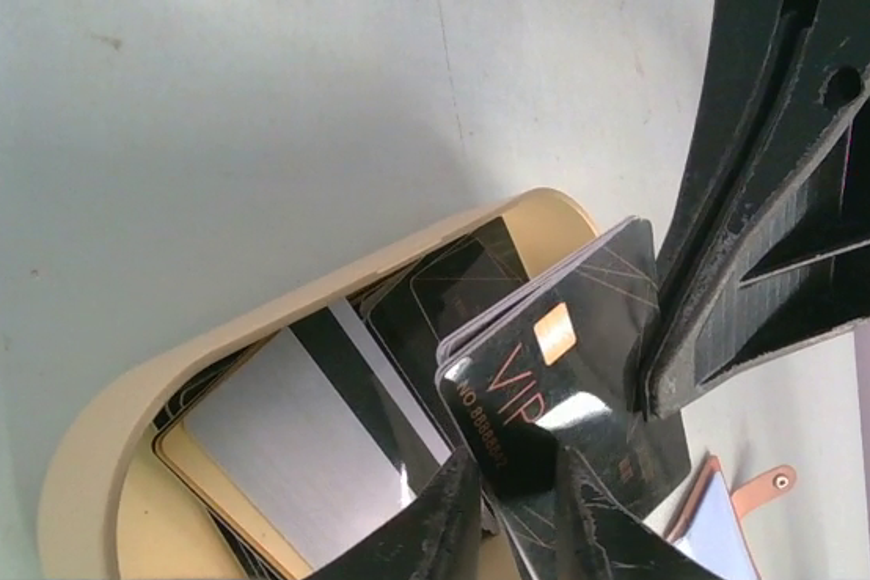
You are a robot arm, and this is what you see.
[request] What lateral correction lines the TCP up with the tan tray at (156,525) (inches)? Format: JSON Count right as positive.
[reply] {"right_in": -3.2}
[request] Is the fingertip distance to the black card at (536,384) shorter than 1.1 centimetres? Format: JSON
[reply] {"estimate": false}
